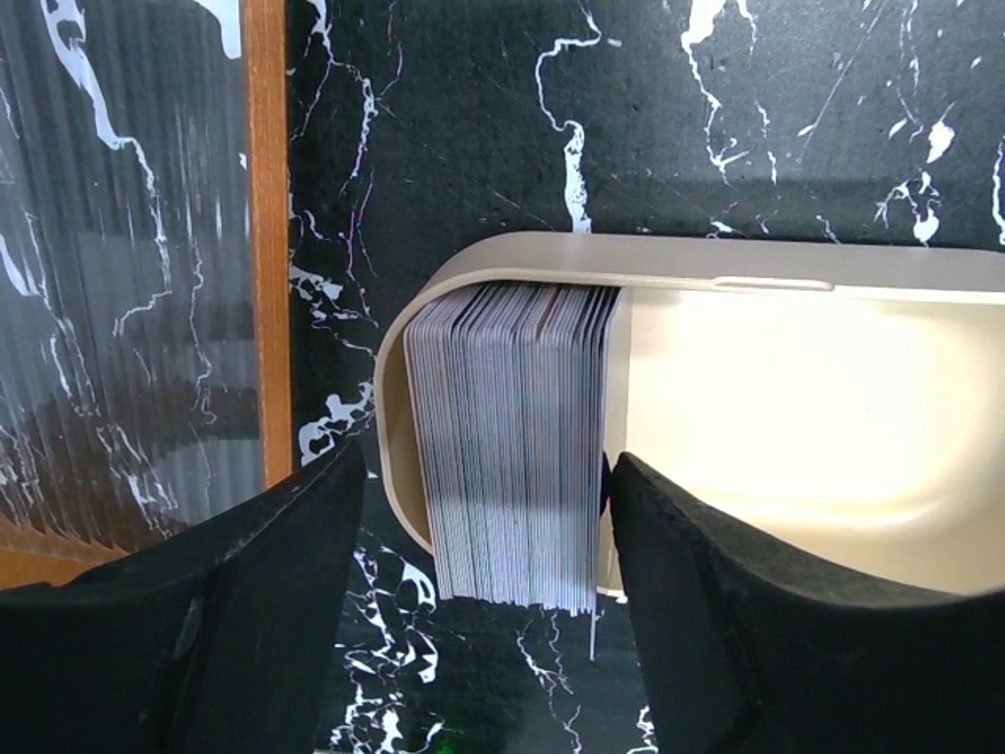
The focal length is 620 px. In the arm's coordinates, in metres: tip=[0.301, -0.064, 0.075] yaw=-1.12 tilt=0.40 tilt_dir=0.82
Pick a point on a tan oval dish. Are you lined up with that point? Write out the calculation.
Tan oval dish: at (814, 385)
Where the gripper would land: (483, 459)
Gap right in the image ≈ 0.091 m
Gap up in the image ≈ -0.001 m
Image right, in the arm's axes = (cos(yaw), sin(yaw)) = (cos(-1.12), sin(-1.12)) = (0.436, -0.900)
Image up, in the arm's axes = (-sin(yaw), cos(yaw)) = (0.900, 0.436)
Move = gap right · image right + gap up · image up = 0.091 · (0.436, -0.900) + (-0.001) · (0.900, 0.436) = (0.039, -0.082) m
Goal = tip + move = (0.301, -0.064) + (0.039, -0.082) = (0.340, -0.146) m
Length of the move = √(0.039² + (-0.082)²) = 0.091 m
Lined up (within 0.02 m)? 0.091 ≥ 0.02, so no
